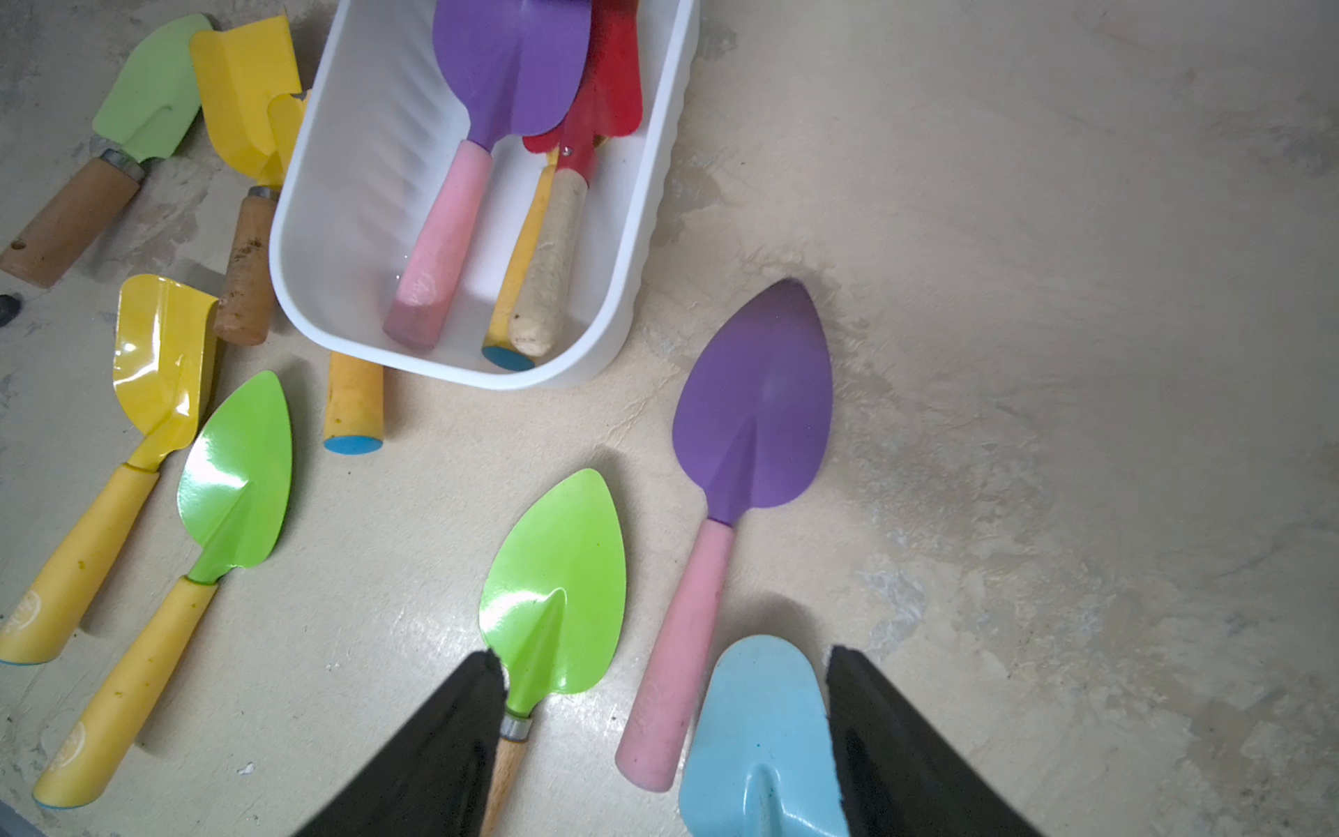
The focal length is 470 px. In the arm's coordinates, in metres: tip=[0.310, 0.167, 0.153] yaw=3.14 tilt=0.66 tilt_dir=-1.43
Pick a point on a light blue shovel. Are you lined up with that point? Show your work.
Light blue shovel: at (761, 725)
Where the gripper would land, going straight down: (693, 589)
Offset right in the picture ≈ 0.030 m
Offset up in the picture ≈ -0.057 m
Picture right, in the arm's axes = (cos(yaw), sin(yaw)) = (cos(3.14), sin(3.14)) = (-1.000, 0.002)
Picture up, in the arm's axes = (-sin(yaw), cos(yaw)) = (-0.002, -1.000)
Move = offset right × picture right + offset up × picture up = 0.030 × (-1.000, 0.002) + (-0.057) × (-0.002, -1.000) = (-0.030, 0.057) m
Target = tip + move = (0.310, 0.167) + (-0.030, 0.057) = (0.280, 0.224) m
Distance to move = √((-0.030)² + 0.057²) = 0.064 m
Lined up (within 0.02 m)? 0.064 ≥ 0.02, so no
